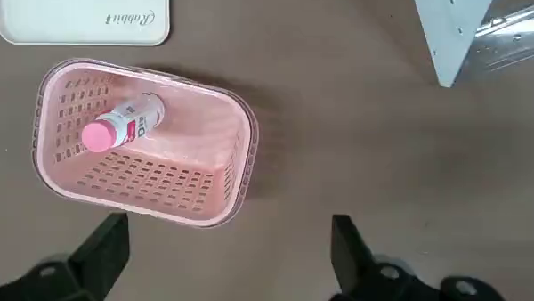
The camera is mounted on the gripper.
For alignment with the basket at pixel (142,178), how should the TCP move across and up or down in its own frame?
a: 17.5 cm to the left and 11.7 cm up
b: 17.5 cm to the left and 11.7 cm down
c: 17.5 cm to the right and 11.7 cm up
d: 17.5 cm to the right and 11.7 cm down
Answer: b
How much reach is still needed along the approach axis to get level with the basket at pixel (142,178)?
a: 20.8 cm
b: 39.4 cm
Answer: b
